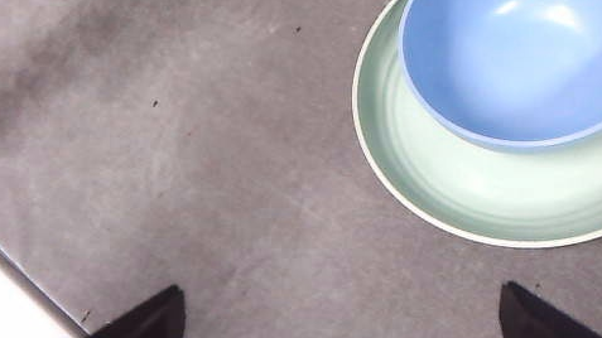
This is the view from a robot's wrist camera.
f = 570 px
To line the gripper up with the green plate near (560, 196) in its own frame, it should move 12.1 centimeters right and 5.8 centimeters down.
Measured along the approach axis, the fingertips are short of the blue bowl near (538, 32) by 26.2 centimeters.
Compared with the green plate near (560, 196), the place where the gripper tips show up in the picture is lower.
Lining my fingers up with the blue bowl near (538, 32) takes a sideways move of 12.3 centimeters right.
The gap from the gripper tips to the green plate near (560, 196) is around 22.9 centimeters.
